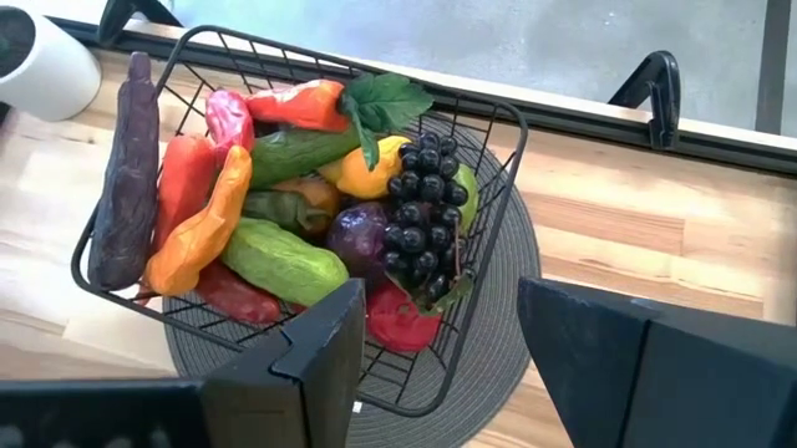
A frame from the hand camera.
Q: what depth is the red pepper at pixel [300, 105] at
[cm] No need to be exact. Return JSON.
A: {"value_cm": 31}
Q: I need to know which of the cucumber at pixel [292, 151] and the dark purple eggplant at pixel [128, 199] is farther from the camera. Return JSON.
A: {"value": "cucumber"}
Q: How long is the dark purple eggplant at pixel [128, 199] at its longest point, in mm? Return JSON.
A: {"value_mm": 164}
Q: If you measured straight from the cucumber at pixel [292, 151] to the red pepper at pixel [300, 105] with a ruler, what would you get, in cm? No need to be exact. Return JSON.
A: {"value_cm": 4}
